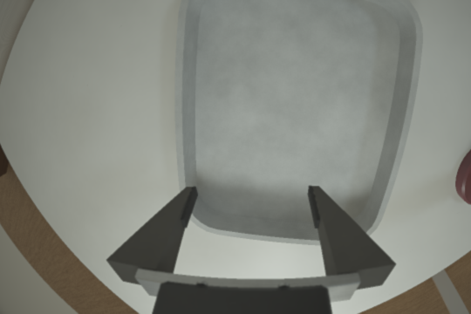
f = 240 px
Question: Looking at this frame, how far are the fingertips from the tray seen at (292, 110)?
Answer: About 11 centimeters.

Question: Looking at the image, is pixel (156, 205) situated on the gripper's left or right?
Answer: Left.

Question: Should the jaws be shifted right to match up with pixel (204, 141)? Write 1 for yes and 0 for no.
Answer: 0

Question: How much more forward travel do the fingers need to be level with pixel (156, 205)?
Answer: About 10 centimeters.

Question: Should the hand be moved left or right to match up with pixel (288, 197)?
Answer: Right.

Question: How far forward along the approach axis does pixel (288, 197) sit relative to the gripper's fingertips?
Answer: About 9 centimeters.

